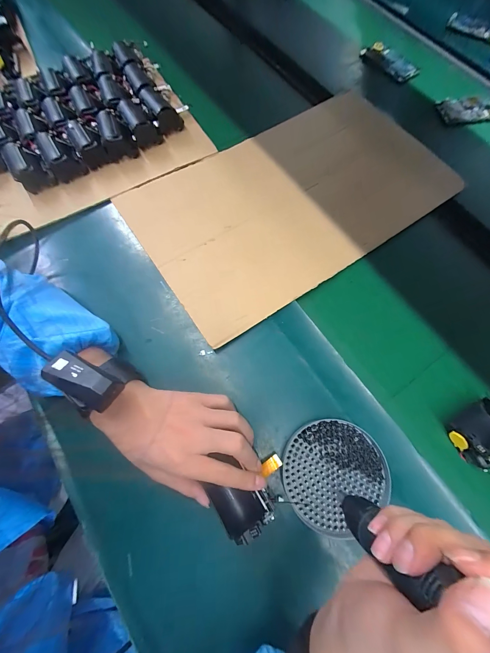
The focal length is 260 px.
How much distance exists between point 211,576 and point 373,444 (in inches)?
9.03

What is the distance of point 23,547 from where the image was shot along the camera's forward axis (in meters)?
0.285

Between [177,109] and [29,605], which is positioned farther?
[177,109]

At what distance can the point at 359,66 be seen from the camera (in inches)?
22.78

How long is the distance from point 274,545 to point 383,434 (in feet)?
0.586

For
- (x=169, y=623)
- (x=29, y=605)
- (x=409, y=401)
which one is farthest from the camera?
(x=409, y=401)

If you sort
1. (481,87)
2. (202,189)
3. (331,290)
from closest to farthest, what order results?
(331,290) < (202,189) < (481,87)

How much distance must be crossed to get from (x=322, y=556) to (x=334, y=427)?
136 mm

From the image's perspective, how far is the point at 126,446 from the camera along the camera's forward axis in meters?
0.271

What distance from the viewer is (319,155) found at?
0.482 m

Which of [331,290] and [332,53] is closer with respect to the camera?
[331,290]

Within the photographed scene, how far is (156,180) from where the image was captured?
0.450 m

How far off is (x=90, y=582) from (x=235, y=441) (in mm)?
321

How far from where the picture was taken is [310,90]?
0.642 m

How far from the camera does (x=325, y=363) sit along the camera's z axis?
13.26 inches

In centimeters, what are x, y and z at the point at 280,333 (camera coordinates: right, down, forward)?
(4.8, 0.9, 35.8)

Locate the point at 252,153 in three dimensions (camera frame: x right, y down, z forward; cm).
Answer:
(1.4, -31.2, 47.1)

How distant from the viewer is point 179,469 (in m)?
0.250

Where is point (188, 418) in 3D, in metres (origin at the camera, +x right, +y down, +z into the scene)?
(-0.058, 0.095, 0.270)

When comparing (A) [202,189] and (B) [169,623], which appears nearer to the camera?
(B) [169,623]

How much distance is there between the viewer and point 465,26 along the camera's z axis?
56.1cm

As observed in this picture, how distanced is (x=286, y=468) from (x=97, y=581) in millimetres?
315

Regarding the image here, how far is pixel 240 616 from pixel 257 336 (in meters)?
0.296
